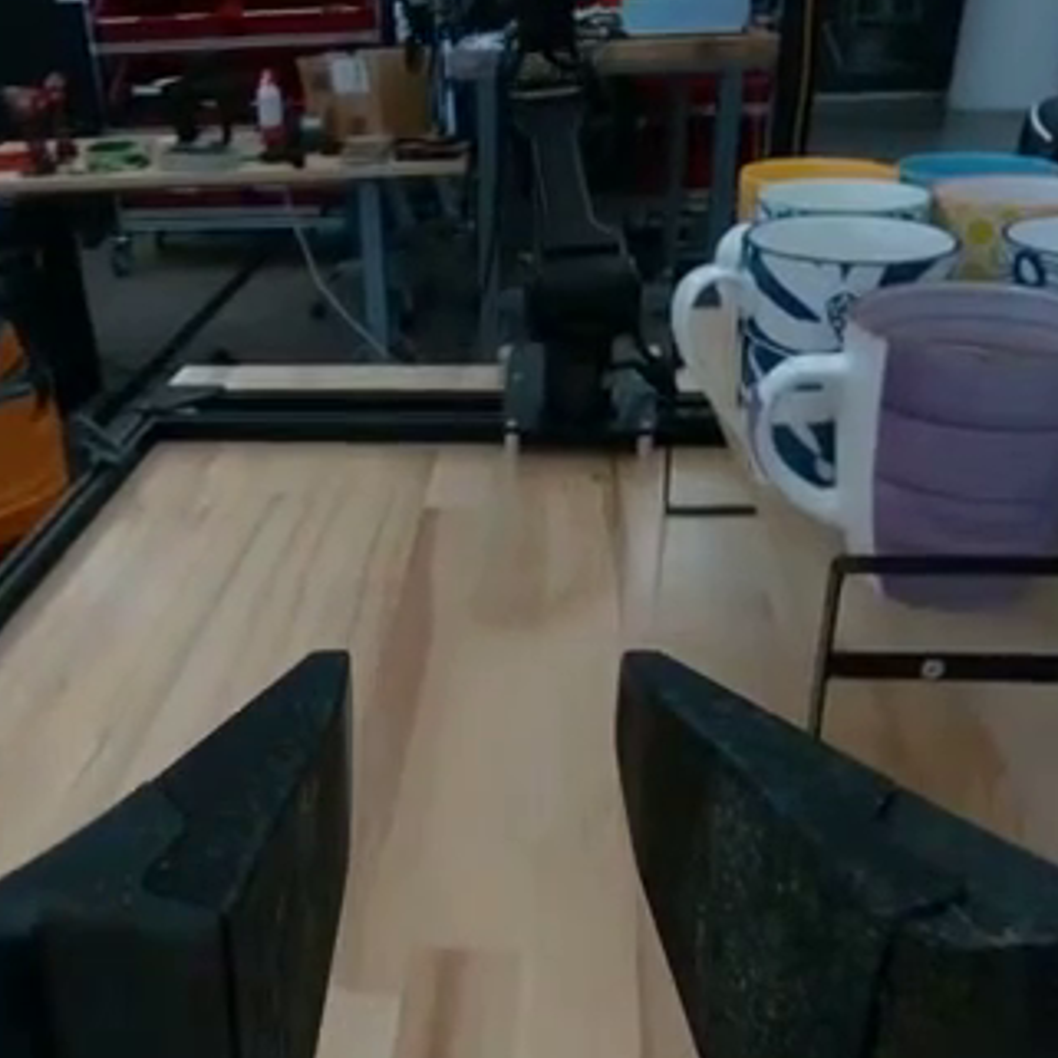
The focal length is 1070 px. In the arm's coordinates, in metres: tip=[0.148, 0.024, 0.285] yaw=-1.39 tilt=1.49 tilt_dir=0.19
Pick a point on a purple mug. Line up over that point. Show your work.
Purple mug: pixel (983, 416)
Spot straight below the gripper: below the image
Gap right in the image ≈ 0.169 m
Gap up in the image ≈ 0.229 m
Image right, in the arm's axes = (cos(yaw), sin(yaw)) = (cos(-1.39), sin(-1.39)) = (0.180, -0.984)
Image up, in the arm's axes = (-sin(yaw), cos(yaw)) = (0.984, 0.180)
Move = gap right · image right + gap up · image up = 0.169 · (0.180, -0.984) + 0.229 · (0.984, 0.180) = (0.256, -0.125) m
New position = tip + move = (0.148, 0.024) + (0.256, -0.125) = (0.404, -0.101) m
Distance to move = √(0.256² + (-0.125)²) = 0.285 m
Already lined up (within 0.02 m)? 0.285 ≥ 0.02, so no
